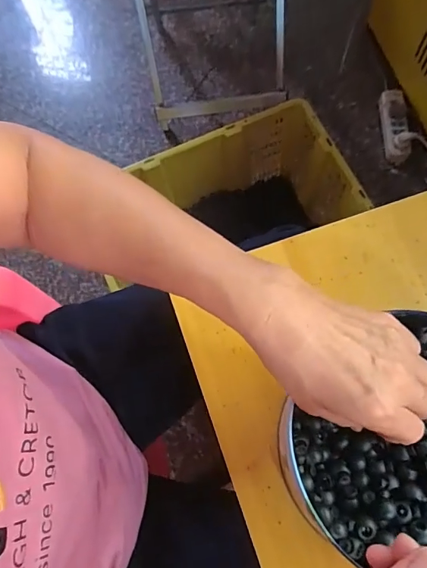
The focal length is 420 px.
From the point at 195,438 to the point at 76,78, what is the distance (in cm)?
104.8

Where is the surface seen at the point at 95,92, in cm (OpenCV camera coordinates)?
(-31.5, -50.2, 123.4)

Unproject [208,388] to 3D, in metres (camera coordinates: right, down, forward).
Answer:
(-0.003, 0.098, 0.376)

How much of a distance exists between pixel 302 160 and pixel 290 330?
751 mm

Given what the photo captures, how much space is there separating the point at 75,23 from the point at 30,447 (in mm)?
1372

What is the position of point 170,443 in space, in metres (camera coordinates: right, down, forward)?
(-0.088, 0.340, 0.849)

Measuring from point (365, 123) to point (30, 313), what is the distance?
3.122 ft

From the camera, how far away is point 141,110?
3.857 feet

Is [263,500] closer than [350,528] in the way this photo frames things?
No

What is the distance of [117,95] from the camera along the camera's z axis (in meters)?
1.189

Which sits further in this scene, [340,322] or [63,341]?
[63,341]

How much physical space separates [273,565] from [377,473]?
0.111 metres

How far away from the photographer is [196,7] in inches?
46.94

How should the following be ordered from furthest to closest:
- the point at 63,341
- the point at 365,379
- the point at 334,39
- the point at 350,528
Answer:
1. the point at 334,39
2. the point at 63,341
3. the point at 350,528
4. the point at 365,379

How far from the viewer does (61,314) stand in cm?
51.4

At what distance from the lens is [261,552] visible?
1.029 ft

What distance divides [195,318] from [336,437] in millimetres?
164

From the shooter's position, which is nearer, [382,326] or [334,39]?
[382,326]

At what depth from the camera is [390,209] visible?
41.8 cm

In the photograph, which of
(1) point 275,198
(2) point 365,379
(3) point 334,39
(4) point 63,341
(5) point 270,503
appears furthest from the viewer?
(3) point 334,39

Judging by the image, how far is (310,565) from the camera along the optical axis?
0.298 metres

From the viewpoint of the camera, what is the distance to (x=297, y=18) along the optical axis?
1.475 meters

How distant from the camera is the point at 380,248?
0.405m
